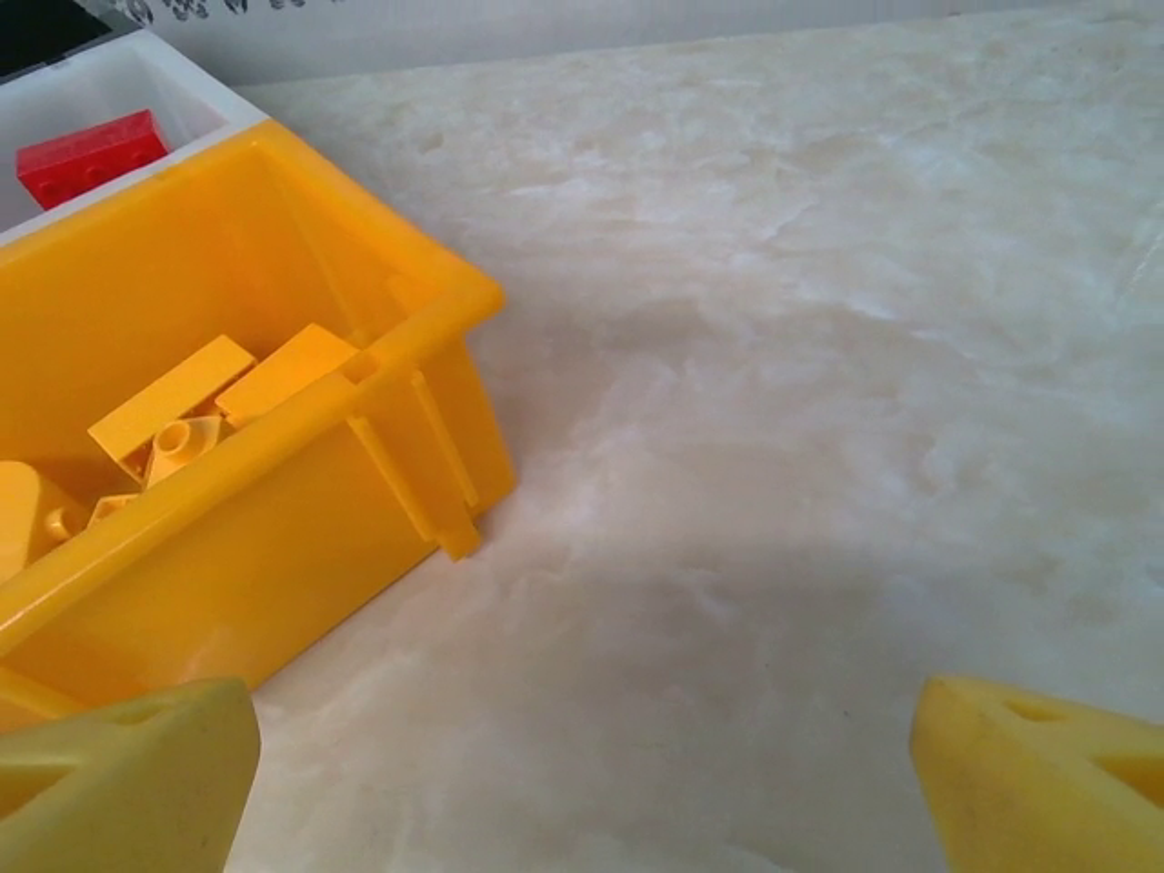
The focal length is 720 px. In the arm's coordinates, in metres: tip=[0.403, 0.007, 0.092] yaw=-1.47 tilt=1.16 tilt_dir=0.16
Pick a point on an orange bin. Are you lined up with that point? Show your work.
Orange bin: pixel (248, 244)
Spot straight below the gripper: (639, 845)
Gap right in the image ≈ -0.108 m
Gap up in the image ≈ 0.159 m
Image right, in the arm's axes = (cos(yaw), sin(yaw)) = (cos(-1.47), sin(-1.47)) = (0.101, -0.995)
Image up, in the arm's axes = (-sin(yaw), cos(yaw)) = (0.995, 0.101)
Move = gap right × image right + gap up × image up = -0.108 × (0.101, -0.995) + 0.159 × (0.995, 0.101) = (0.147, 0.124) m
Goal = tip + move = (0.403, 0.007) + (0.147, 0.124) = (0.550, 0.131) m
Length of the move = √(0.147² + 0.124²) = 0.192 m
Lined up (within 0.02 m)? 0.192 ≥ 0.02, so no
